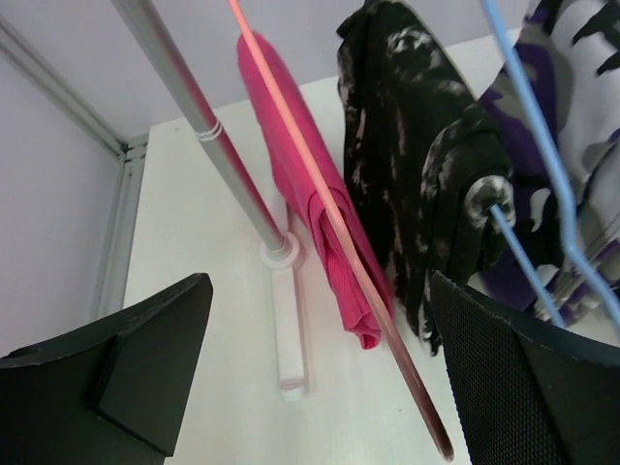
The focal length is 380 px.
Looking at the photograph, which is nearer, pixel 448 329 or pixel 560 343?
pixel 560 343

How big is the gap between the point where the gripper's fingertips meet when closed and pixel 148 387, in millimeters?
71

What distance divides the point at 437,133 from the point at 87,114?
2.161ft

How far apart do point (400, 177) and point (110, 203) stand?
577mm

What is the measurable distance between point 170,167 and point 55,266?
23.6 centimetres

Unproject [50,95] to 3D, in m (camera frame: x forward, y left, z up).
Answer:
(0.609, 0.430, 0.224)

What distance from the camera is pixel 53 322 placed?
53.8 centimetres

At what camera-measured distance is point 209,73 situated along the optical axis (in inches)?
25.09

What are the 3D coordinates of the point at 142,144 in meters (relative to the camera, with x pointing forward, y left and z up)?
(0.732, 0.335, 0.172)

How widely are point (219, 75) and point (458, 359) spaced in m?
0.644

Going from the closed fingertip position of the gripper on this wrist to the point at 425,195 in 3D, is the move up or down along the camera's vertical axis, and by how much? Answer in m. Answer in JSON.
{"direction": "up", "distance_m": 0.046}

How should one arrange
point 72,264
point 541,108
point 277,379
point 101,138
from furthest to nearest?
point 101,138 → point 72,264 → point 277,379 → point 541,108

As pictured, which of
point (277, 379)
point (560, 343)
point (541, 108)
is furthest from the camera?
point (277, 379)

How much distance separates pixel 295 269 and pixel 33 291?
0.366 metres

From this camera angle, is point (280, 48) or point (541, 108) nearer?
point (541, 108)

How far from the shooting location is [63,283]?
567 millimetres

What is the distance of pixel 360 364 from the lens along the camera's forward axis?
435 millimetres

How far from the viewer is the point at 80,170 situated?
648mm

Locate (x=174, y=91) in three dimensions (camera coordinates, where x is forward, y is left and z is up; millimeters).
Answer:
(261, 97, 98)

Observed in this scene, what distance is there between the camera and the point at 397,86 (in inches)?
11.25

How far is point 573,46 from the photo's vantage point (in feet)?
0.915

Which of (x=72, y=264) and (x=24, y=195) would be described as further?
(x=72, y=264)

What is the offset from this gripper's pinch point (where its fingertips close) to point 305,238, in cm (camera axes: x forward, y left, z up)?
(37.6, 1.4, 1.1)

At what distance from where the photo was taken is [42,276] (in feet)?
1.755

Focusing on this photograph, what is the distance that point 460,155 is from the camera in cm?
22.9

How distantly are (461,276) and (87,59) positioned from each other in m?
0.645

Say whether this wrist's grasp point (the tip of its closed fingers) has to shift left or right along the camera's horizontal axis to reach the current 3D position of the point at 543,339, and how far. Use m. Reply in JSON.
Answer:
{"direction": "right", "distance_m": 0.048}
